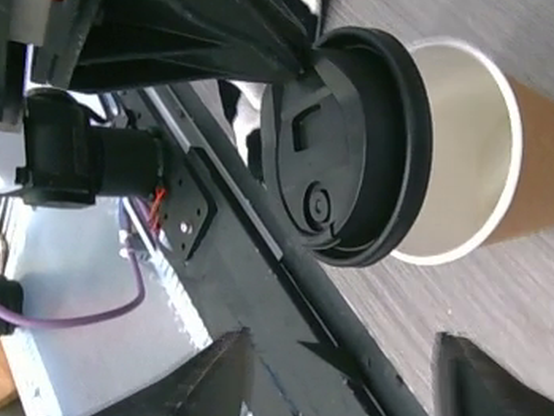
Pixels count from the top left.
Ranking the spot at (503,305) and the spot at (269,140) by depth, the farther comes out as the spot at (503,305).
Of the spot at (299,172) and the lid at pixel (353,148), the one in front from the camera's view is the lid at pixel (353,148).
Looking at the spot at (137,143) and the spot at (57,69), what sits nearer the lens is the spot at (57,69).
